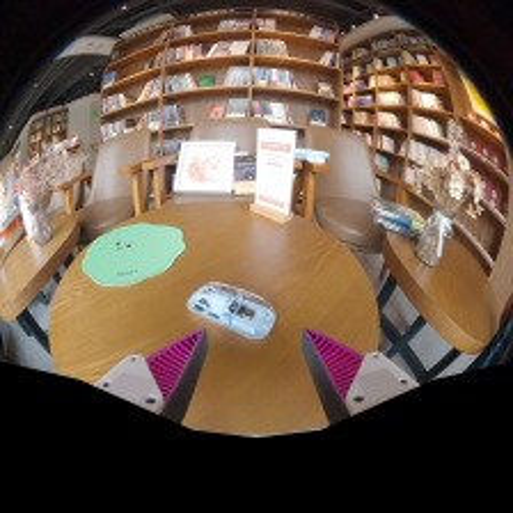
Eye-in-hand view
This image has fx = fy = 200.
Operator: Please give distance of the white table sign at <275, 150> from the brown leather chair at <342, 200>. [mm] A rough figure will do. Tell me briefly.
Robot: approx 727 mm
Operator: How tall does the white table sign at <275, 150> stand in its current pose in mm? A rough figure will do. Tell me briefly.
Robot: It stands 206 mm high.
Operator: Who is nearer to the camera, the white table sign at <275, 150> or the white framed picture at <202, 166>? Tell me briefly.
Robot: Going with the white table sign.
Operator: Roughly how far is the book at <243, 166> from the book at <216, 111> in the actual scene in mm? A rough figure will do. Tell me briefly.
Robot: The distance is about 1338 mm.
